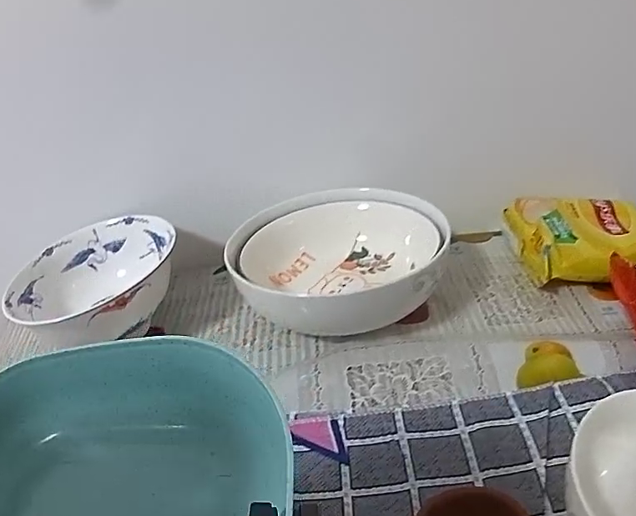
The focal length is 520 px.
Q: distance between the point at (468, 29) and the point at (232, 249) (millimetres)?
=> Roughly 324 millimetres.
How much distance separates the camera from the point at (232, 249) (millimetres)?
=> Roughly 463 millimetres.
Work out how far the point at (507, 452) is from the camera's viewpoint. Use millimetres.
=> Roughly 305 millimetres.
